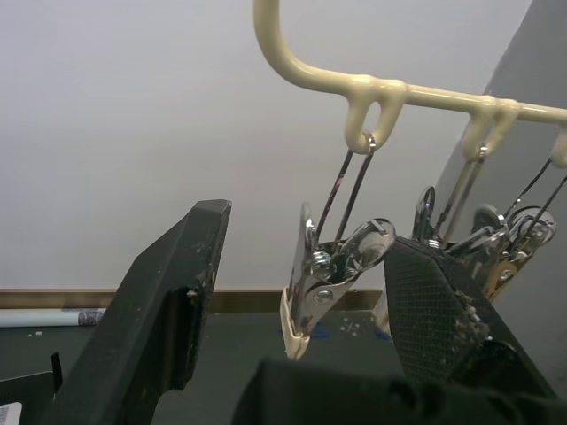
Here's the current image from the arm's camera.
- Distance of the surface at (x=473, y=305) from camera < 90 millimetres? Yes or no?
- yes
- Tell me the distance from the camera to the surface at (x=161, y=109). A rough figure will do. Reply in plain English.
- Maybe 613 millimetres.
- How far off is the surface at (x=186, y=330) from whoever took this picture? A rough figure will do. Reply in plain English.
- Approximately 71 millimetres.
